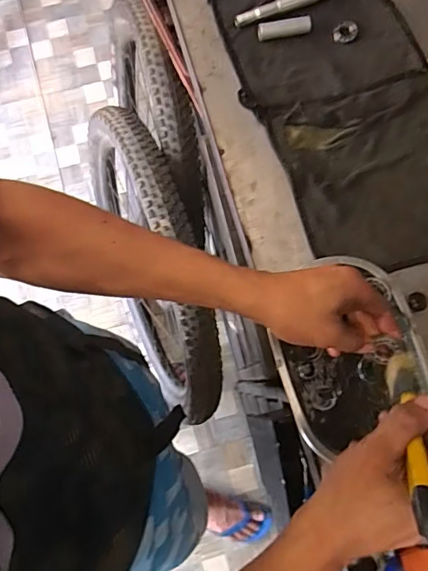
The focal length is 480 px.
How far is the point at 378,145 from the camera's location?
580 millimetres

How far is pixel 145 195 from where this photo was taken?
764mm

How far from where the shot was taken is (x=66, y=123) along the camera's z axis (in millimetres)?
1506

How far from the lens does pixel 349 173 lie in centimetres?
57.3

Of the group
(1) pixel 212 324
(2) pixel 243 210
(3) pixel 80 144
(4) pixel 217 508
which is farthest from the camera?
(3) pixel 80 144

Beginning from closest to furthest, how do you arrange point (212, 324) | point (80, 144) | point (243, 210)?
point (243, 210) < point (212, 324) < point (80, 144)

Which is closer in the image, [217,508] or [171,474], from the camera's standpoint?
[171,474]

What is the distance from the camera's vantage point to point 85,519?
0.332m

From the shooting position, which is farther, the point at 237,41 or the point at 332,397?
the point at 237,41

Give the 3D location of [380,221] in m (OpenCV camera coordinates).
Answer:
(0.195, -0.074, 0.560)

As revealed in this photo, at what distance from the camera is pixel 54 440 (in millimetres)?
289

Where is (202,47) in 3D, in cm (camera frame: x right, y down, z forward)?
(-1.4, -30.1, 60.7)

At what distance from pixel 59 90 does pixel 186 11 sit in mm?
1042

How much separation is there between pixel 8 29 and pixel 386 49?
4.601ft

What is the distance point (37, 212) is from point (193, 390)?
22.58 inches

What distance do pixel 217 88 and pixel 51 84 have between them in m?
1.136

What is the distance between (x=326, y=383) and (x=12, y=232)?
34.6 centimetres

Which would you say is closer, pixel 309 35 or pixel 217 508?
pixel 309 35

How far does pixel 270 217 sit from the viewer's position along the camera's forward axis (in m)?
0.569

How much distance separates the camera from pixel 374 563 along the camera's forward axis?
19.32 inches

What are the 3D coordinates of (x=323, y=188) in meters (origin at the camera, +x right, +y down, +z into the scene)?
(0.130, -0.114, 0.569)

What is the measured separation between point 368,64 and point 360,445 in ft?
1.530

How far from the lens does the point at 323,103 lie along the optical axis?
592mm
